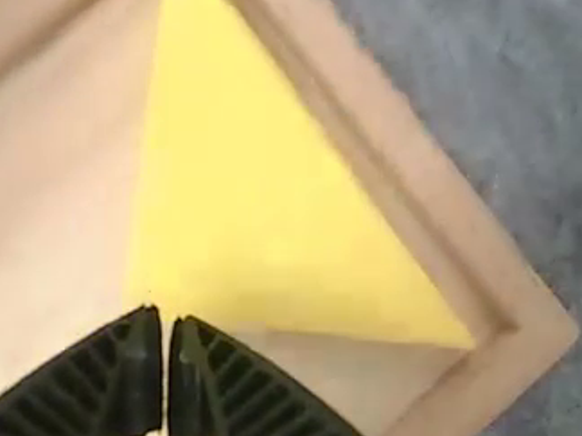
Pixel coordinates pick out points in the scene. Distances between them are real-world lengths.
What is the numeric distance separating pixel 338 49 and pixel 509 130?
0.139 feet

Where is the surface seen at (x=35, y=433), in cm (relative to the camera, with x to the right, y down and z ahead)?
(-3.1, 2.6, 9.5)

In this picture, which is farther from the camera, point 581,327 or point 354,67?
point 581,327

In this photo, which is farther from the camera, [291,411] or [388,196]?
[388,196]

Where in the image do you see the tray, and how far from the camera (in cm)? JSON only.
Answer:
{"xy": [347, 99], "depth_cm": 15.4}

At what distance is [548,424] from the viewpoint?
0.175 metres

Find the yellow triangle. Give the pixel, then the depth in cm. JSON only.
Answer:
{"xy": [254, 189], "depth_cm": 15.4}

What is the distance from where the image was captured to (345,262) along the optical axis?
0.519ft

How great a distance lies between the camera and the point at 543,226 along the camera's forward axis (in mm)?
173

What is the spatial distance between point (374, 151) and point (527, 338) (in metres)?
0.048

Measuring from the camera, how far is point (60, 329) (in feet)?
0.495

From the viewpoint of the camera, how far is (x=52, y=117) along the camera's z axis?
149mm

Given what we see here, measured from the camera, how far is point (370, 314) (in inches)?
6.30

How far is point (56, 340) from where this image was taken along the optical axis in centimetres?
15.1

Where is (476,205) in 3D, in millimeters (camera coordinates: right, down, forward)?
(36, -2, 160)

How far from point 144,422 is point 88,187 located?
0.054 meters

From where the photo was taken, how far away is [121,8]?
5.93 inches

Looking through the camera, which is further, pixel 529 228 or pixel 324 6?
pixel 529 228

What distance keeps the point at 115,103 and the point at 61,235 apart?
27 mm
